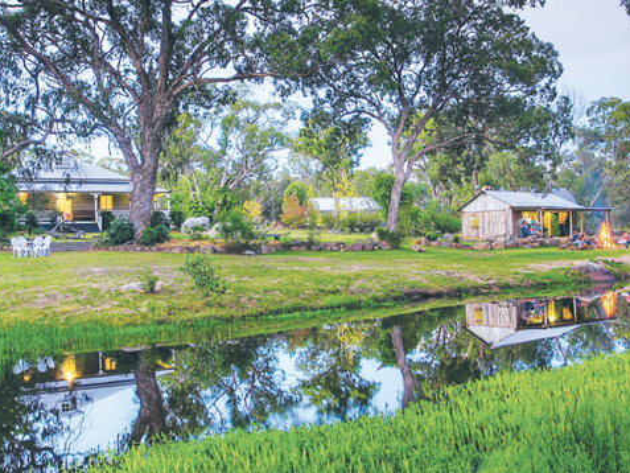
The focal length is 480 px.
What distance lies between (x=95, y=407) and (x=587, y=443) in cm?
491

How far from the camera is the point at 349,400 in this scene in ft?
18.5

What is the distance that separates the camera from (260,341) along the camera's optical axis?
8.56 m

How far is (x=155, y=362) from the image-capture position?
7151 mm

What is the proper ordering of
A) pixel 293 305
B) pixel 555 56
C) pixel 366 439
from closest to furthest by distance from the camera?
pixel 366 439 < pixel 293 305 < pixel 555 56

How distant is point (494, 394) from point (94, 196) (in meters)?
36.1

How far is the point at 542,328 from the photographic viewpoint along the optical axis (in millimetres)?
9633

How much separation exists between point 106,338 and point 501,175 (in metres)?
62.4

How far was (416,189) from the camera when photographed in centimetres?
7571

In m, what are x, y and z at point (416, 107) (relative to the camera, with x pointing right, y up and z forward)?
(6.08, 7.74, 29.09)

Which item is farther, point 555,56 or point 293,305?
point 555,56

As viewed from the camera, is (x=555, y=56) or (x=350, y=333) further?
(x=555, y=56)

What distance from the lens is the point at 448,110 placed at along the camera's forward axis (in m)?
30.0

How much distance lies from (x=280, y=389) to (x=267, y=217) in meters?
67.5

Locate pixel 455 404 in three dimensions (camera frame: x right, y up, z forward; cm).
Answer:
(135, -163, 471)

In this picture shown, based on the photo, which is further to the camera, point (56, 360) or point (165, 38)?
point (165, 38)

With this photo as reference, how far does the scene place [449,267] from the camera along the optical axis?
682 inches

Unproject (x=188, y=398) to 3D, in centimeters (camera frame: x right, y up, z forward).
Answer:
(-153, -196, 567)

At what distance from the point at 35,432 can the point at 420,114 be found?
33654 mm

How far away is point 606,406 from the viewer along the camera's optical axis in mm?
3891

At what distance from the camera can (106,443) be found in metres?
4.49

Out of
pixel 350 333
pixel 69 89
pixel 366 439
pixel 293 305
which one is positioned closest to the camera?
pixel 366 439

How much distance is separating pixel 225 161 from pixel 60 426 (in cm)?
4238
